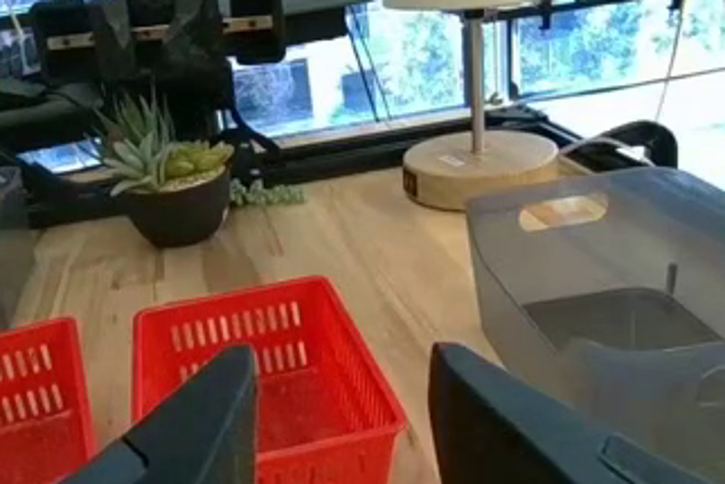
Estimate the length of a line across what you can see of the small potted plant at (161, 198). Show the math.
True size ≈ 11.7 cm
Endpoints: (159, 246), (166, 111)
Apparent size = √((166 − 159)² + (246 − 111)²) = 135 px
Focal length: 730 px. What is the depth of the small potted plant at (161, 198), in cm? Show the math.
Depth = focal length × true size / apparent size = 730 × 11.7 / 135 = 63.3 cm
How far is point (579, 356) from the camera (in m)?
0.295
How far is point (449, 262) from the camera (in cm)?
55.0
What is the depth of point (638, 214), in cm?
47.0
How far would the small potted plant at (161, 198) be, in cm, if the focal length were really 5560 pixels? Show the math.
Depth = focal length × true size / apparent size = 5560 × 11.7 / 135 = 481.9 cm
